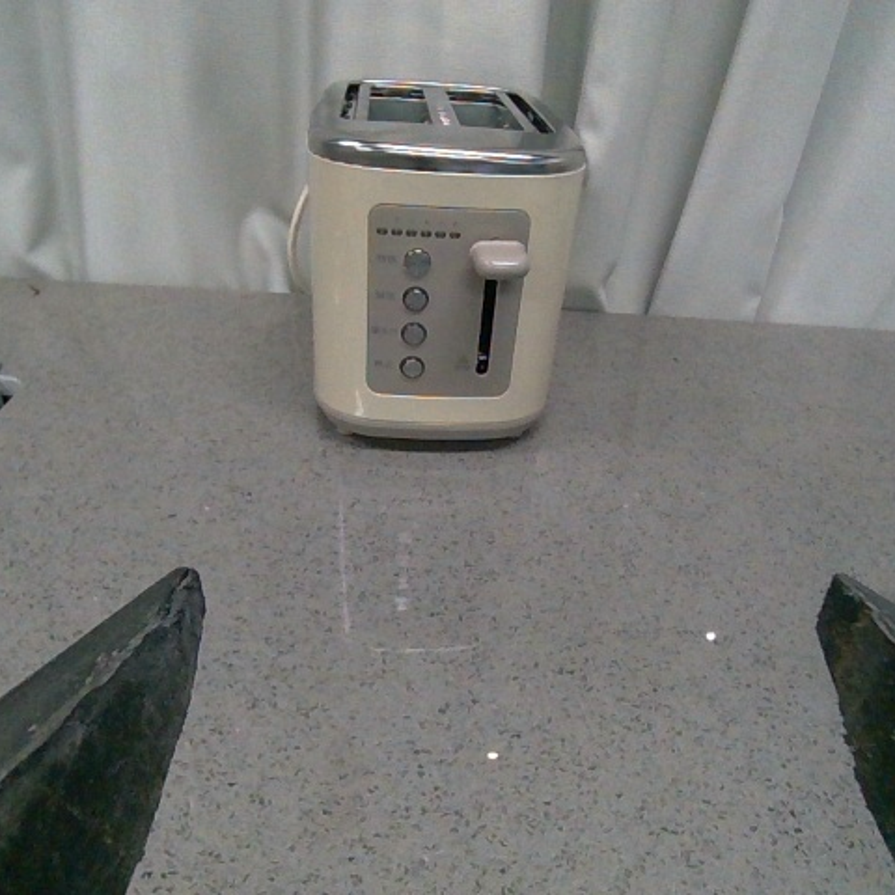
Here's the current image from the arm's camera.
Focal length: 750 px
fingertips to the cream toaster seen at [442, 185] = 32.5 centimetres
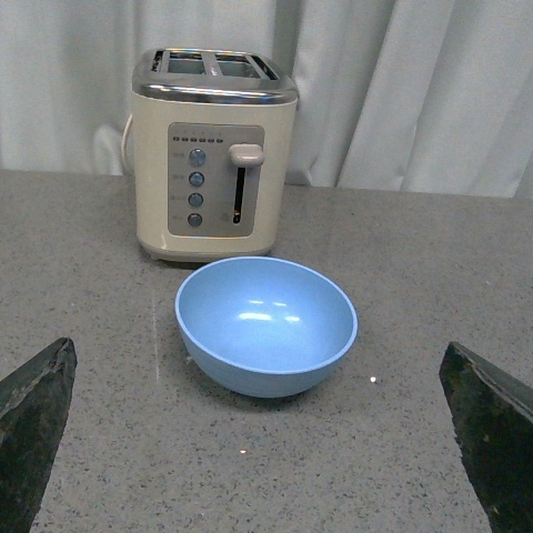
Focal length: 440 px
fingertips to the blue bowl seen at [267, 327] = 29.7 centimetres
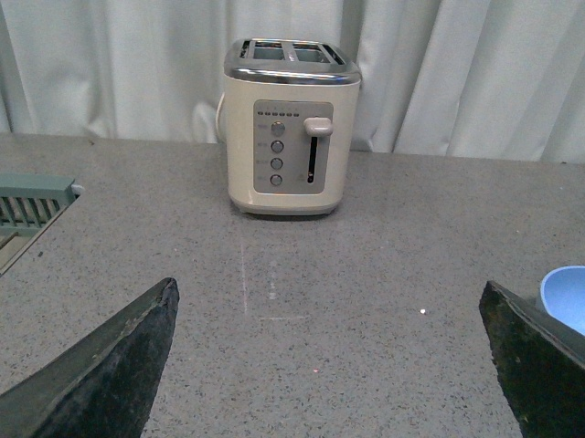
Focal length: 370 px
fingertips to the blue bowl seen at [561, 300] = 35.7 centimetres
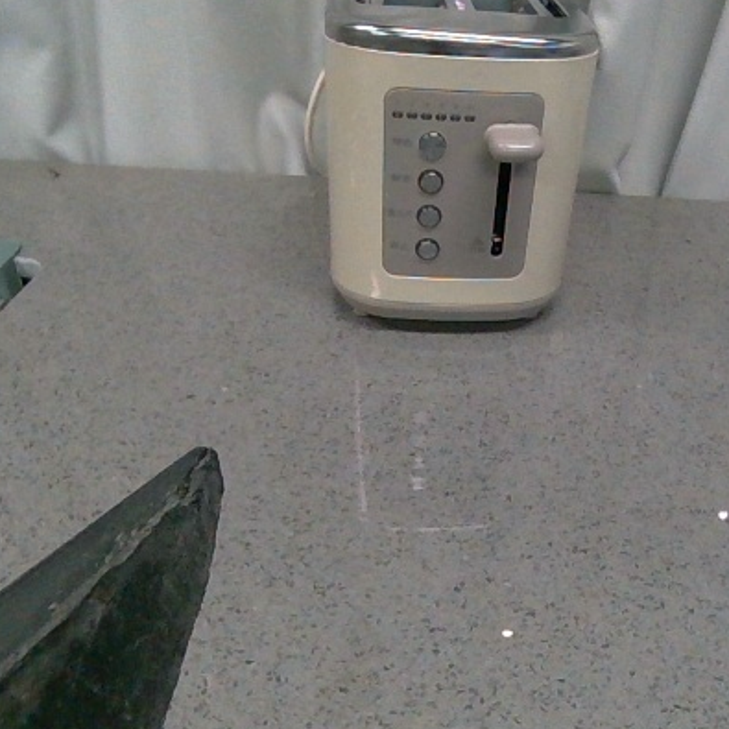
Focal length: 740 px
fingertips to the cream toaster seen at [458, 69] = 32.7 centimetres
